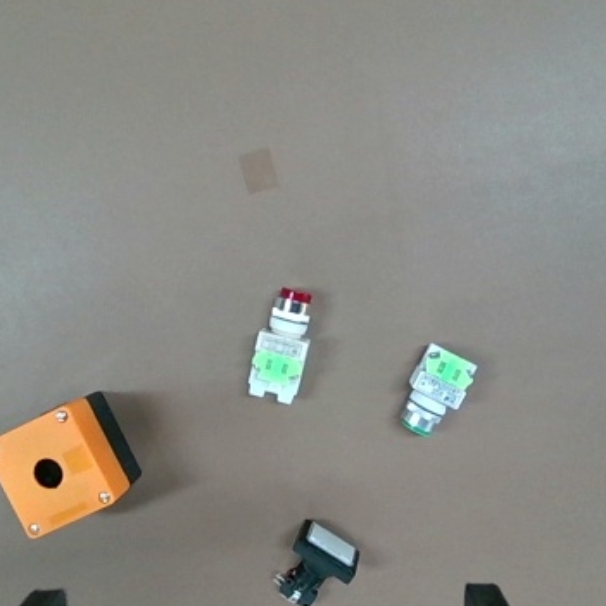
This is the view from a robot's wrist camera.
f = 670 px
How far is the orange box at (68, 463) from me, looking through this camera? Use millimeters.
466 millimeters.
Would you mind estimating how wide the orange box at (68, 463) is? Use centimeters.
8.9 centimeters.
